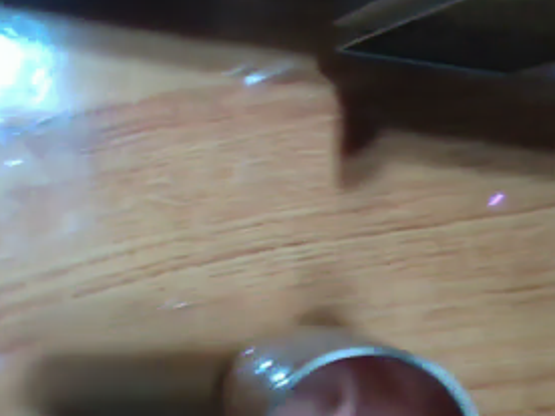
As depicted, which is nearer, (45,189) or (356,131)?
(45,189)

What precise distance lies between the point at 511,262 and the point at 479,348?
0.044 m

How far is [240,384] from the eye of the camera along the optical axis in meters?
0.378

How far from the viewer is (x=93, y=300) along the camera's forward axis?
394 millimetres

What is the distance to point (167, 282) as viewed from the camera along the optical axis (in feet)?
1.324

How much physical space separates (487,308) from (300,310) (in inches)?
3.61

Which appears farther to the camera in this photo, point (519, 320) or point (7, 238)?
point (519, 320)

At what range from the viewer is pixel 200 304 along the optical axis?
40.8cm

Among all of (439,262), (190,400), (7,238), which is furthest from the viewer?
(439,262)

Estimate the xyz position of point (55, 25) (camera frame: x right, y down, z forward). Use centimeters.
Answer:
(-9.5, -7.9, 38.6)

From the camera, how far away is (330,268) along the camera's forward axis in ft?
1.397

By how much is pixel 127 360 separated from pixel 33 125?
0.112m

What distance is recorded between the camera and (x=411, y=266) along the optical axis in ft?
1.434

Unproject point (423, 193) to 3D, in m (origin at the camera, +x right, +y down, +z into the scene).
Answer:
(0.067, -0.006, 0.438)

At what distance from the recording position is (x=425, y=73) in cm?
43.5

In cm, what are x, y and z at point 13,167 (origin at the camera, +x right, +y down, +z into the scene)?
(-11.3, -1.8, 38.2)

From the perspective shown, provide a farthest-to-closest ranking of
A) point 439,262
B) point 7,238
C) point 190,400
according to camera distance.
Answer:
point 439,262
point 190,400
point 7,238

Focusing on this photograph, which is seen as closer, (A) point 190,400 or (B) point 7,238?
(B) point 7,238

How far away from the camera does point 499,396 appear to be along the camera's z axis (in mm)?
452

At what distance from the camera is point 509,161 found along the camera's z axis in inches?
17.70

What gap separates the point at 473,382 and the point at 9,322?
22.1 cm

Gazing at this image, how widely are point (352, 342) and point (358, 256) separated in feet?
0.307

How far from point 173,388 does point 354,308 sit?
9.2cm
